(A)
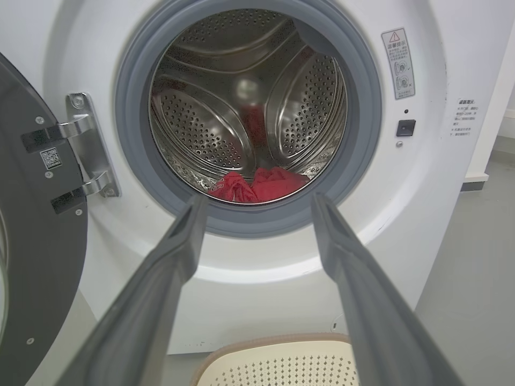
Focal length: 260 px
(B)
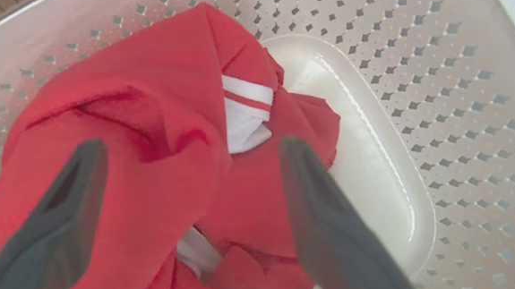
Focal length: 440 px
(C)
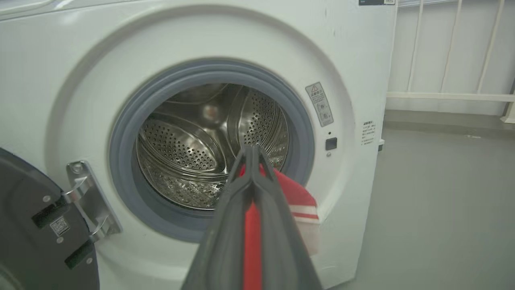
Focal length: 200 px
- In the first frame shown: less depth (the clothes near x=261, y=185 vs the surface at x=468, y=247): the clothes near x=261, y=185
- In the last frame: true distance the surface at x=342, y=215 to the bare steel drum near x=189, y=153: 21.2 inches
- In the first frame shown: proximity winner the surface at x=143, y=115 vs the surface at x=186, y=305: the surface at x=143, y=115
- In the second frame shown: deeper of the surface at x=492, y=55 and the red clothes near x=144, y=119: the surface at x=492, y=55
